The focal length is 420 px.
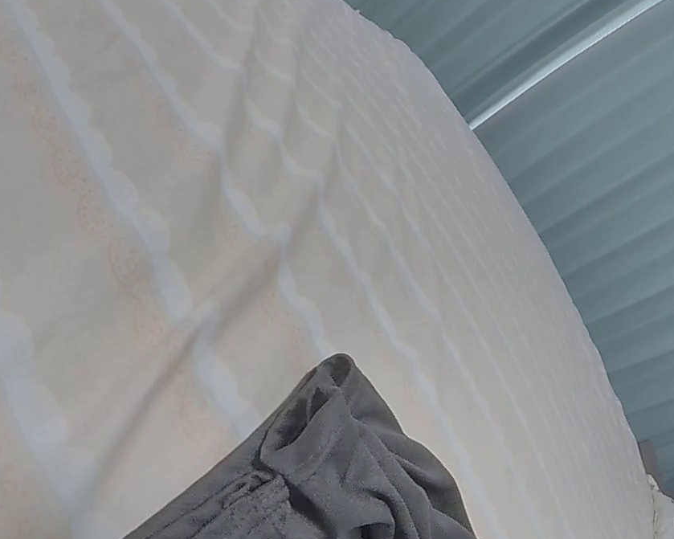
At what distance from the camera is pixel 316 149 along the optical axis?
1.143ft

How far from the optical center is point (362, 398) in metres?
0.204

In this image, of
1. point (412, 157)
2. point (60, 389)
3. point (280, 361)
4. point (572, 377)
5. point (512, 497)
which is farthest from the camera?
point (572, 377)

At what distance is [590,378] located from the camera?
912mm

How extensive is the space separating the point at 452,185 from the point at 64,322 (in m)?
0.613

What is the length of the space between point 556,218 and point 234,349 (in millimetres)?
1577

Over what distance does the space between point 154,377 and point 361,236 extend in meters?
0.218

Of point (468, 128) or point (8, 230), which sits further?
point (468, 128)

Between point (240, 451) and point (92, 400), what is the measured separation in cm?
6.0

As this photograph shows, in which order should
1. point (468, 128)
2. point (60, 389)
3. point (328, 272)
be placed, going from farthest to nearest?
point (468, 128) > point (328, 272) > point (60, 389)

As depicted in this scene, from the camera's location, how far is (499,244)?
0.709 metres

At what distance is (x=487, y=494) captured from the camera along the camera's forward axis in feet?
0.945

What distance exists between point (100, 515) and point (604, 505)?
794mm

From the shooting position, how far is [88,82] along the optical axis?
206 mm

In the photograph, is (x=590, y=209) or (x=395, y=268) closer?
(x=395, y=268)

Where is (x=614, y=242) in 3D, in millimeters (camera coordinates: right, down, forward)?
(992, -136, 1417)

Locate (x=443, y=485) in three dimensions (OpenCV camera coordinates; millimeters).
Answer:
(66, 120, 219)

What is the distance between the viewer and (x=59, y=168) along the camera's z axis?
16.2cm

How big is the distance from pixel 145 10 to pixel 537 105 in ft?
4.828

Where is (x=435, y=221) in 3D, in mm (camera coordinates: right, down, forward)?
(113, -57, 496)

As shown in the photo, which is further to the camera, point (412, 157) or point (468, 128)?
point (468, 128)

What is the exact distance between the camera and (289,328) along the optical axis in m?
0.214

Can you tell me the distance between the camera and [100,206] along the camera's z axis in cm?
16.8
